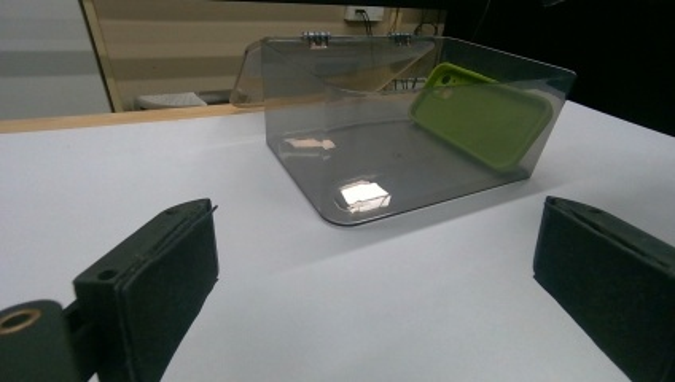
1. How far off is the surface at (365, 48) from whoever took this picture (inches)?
Approximately 14.3 inches.
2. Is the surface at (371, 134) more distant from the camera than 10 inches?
no
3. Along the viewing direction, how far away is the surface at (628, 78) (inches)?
Its depth is about 37.0 inches.
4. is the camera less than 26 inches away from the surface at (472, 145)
yes
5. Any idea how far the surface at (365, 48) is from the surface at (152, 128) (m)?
My estimate is 0.239 meters.
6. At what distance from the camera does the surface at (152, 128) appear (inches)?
It's 14.2 inches away.
